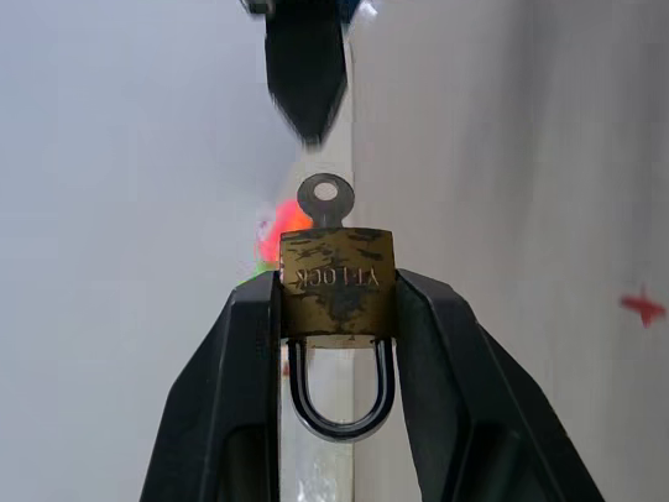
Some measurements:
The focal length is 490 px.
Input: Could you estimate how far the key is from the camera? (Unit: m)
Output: 0.112 m
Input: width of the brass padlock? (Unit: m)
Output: 0.022 m
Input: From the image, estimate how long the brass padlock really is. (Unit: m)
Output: 0.057 m
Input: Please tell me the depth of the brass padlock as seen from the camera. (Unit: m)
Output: 0.088 m
